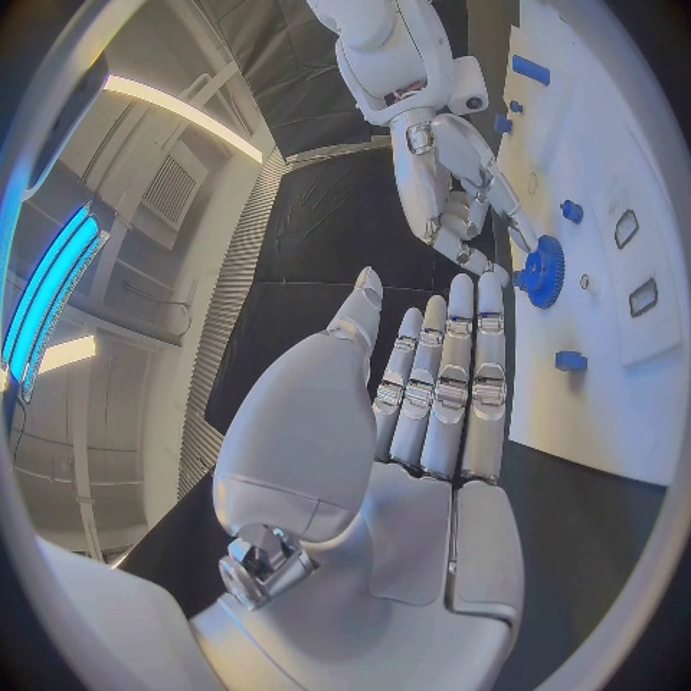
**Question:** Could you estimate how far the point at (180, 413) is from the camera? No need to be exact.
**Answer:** 123 centimeters

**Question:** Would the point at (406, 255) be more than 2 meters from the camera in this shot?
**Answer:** No

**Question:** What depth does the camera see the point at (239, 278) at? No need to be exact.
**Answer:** 116 centimeters

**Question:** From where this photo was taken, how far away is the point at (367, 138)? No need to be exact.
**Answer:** 94 centimeters

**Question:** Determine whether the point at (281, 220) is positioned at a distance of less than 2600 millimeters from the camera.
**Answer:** Yes

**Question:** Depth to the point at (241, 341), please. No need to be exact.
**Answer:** 102 centimeters

